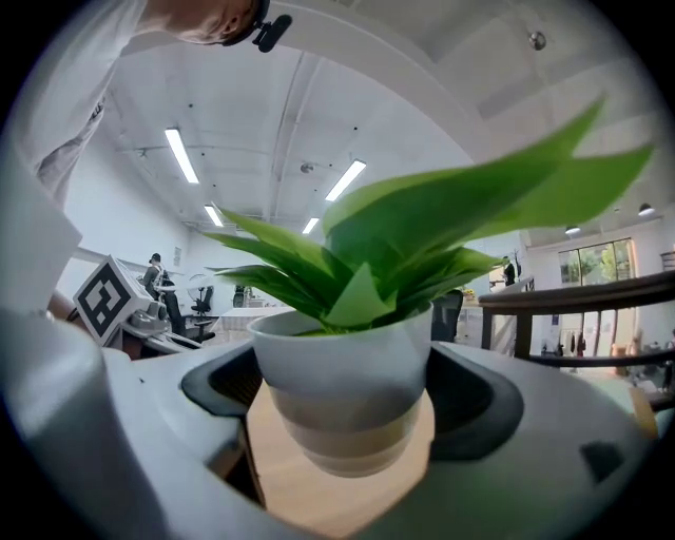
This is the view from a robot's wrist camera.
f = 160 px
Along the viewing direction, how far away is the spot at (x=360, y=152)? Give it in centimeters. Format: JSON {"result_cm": 276}
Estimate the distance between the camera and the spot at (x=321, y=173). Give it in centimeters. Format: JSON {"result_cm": 333}
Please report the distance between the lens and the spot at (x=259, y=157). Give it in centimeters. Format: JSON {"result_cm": 245}
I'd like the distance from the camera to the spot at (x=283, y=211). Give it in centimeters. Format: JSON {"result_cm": 484}
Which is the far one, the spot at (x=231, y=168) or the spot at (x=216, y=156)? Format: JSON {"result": "spot at (x=231, y=168)"}
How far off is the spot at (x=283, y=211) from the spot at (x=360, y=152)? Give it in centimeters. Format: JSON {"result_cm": 313}
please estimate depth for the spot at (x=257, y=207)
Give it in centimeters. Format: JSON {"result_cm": 418}
